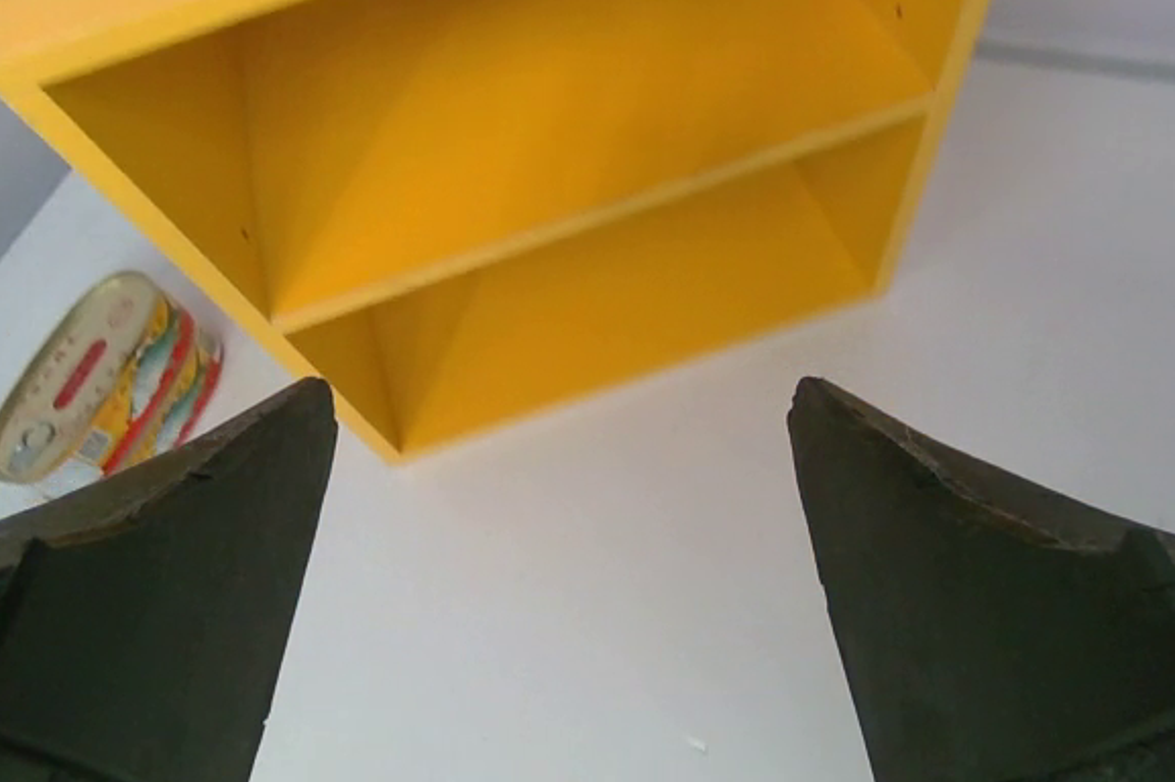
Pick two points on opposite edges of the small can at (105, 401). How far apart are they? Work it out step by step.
True size ≈ 13.5 cm
Edge pixels: (39, 487), (180, 308)
Apparent size = √((180 - 39)² + (487 - 308)²) = 228 px
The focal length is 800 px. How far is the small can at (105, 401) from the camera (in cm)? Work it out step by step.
Distance from the camera = focal length · true size / apparent size = 800 · 13.5 / 228 = 47.4 cm
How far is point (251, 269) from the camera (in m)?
0.360
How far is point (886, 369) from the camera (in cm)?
50.2
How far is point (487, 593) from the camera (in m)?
0.472
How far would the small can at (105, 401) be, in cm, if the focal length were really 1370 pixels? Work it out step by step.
Distance from the camera = focal length · true size / apparent size = 1370 · 13.5 / 228 = 81.1 cm
